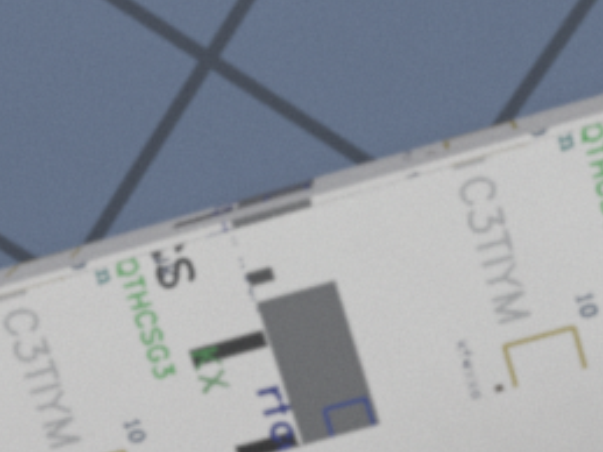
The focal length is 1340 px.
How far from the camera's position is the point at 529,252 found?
165mm

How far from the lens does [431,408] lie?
0.171 m

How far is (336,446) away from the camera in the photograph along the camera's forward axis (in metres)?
0.173

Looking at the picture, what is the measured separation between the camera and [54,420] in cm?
17.4

